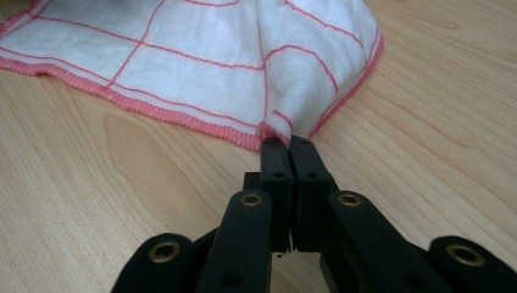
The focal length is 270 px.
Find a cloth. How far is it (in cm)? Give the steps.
Location: (242, 70)
Edge pixels: (23, 74), (367, 74)
Size in pixels = 367 - 23 = 344 px
True size ~ 20.7 cm
Distance = focal length * true size / size in pixels = 270 * 20.7 / 344 = 16.2 cm
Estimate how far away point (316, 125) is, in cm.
14.1
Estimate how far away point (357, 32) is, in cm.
16.4
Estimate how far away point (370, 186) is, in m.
0.129
